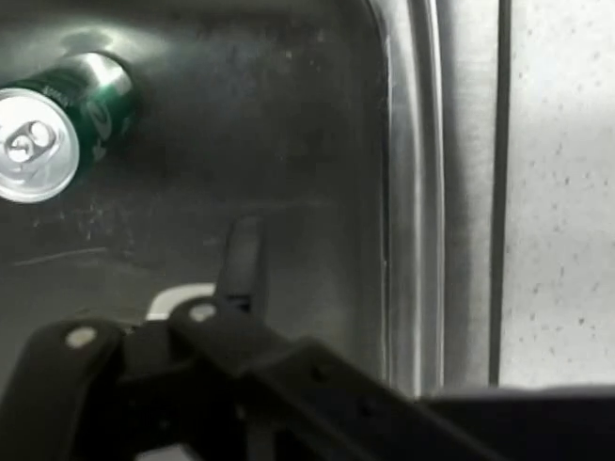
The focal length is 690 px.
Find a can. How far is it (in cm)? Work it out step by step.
Position in the image: (46, 124)
Opposite edges: (27, 77), (76, 176)
Apparent size = sqrt((76 - 27)**2 + (176 - 77)**2) = 110 px
True size ~ 5.1 cm
Distance from the camera = focal length * true size / apparent size = 690 * 5.1 / 110 = 32.0 cm
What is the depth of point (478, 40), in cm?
27.8
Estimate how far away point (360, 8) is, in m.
0.284
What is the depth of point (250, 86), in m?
0.414
